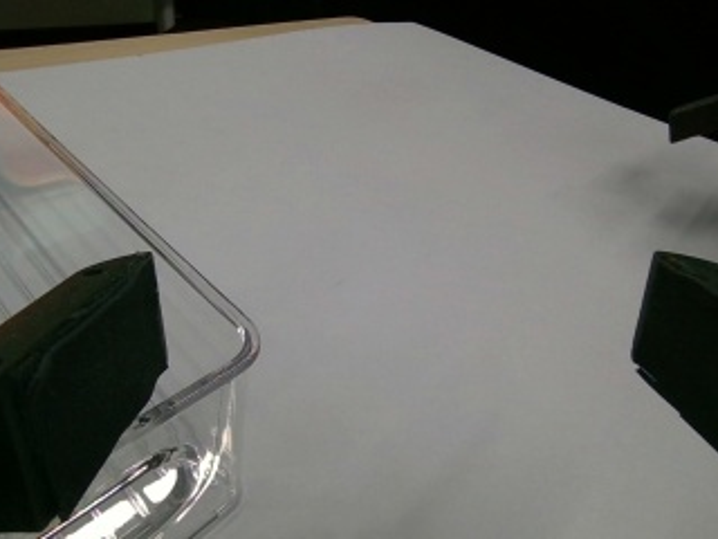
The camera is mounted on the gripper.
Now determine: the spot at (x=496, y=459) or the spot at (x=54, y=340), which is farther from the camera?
the spot at (x=496, y=459)
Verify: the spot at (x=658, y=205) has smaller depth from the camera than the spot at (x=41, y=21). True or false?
true
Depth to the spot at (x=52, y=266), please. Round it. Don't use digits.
twenty-one centimetres
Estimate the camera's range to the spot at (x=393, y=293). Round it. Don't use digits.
twenty-four centimetres
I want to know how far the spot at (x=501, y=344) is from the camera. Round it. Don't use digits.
twenty-three centimetres
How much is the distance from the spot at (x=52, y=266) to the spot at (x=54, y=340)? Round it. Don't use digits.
eighteen centimetres
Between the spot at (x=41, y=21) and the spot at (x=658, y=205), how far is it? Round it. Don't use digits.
one hundred seventy-seven centimetres
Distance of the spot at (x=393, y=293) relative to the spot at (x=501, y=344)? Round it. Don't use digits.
six centimetres
